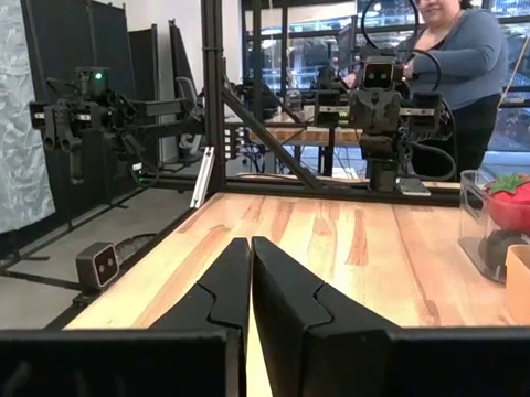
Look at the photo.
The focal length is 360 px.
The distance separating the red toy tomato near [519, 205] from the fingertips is 0.439 meters.
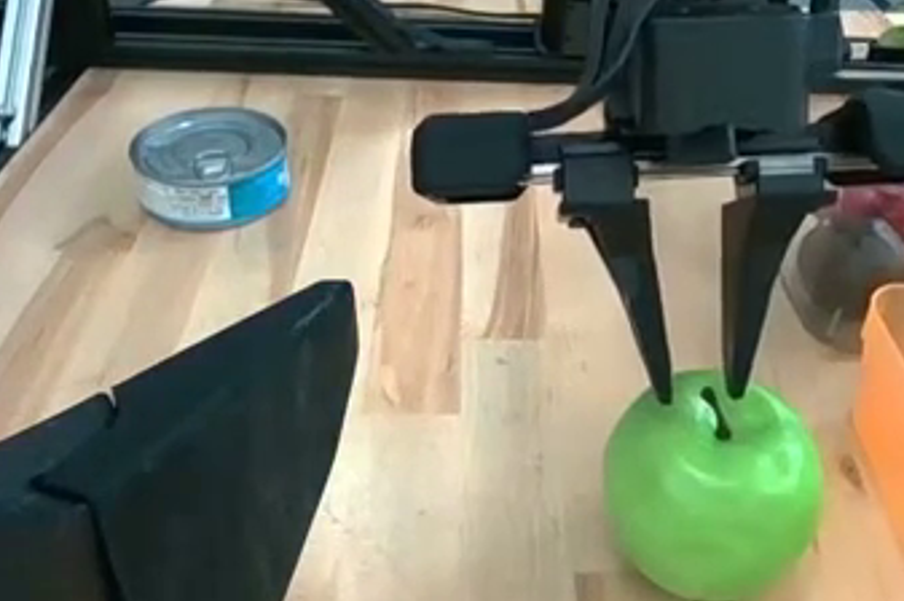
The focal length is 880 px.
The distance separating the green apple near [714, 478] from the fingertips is 0.203 meters.
